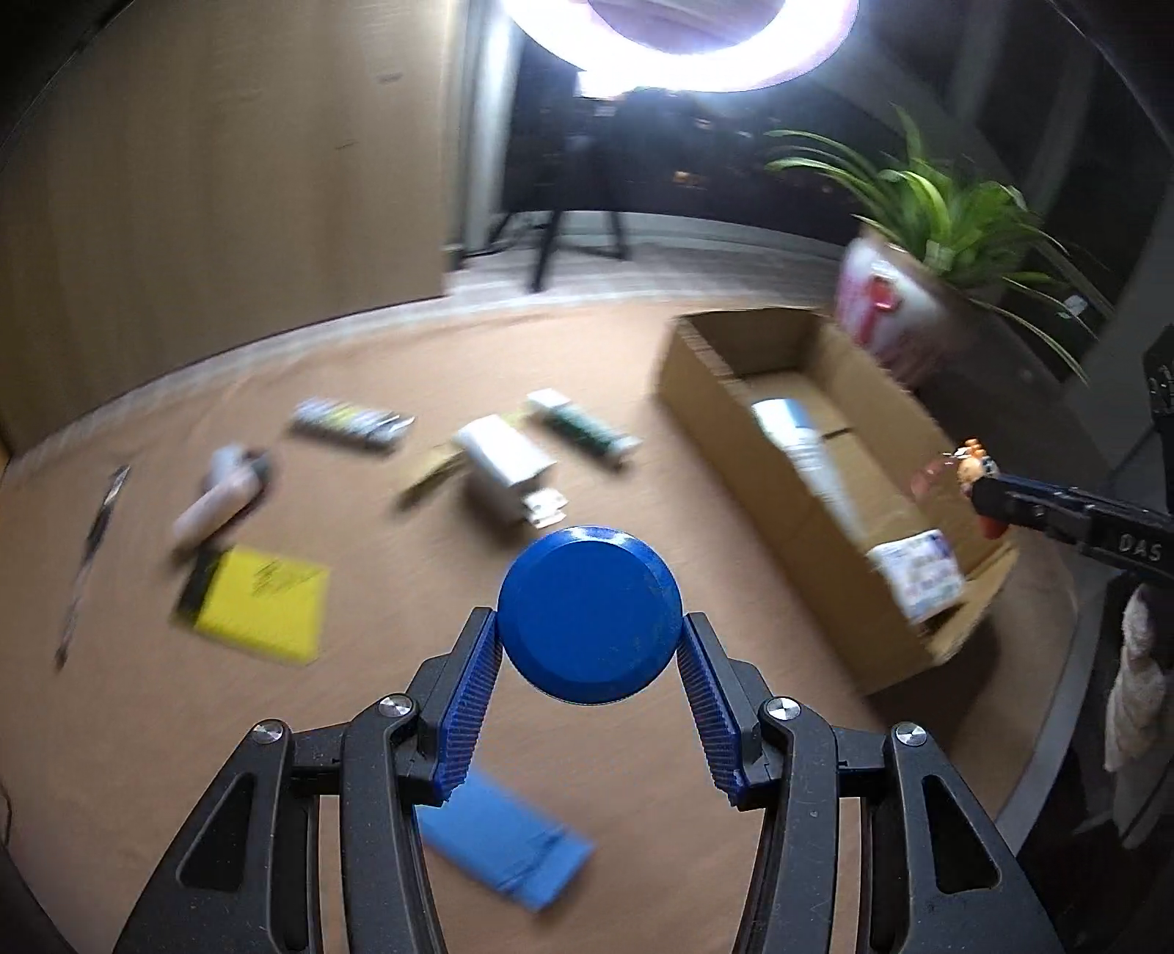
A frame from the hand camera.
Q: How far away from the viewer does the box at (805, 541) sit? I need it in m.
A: 0.227 m
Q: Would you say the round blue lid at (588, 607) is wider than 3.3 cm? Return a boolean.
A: true
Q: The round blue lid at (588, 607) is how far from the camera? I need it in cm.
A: 11.4 cm
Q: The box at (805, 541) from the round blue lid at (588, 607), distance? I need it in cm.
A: 16.3 cm
